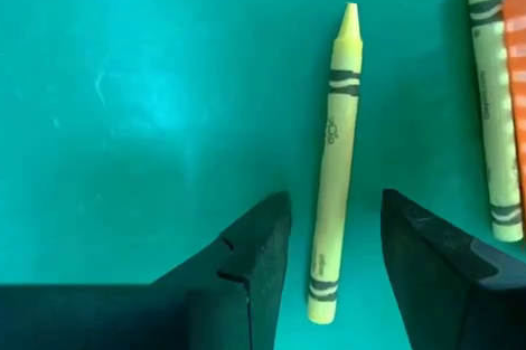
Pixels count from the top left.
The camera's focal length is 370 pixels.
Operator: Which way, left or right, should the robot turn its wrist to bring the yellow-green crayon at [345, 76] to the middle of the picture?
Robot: right
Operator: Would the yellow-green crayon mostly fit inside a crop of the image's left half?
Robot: no
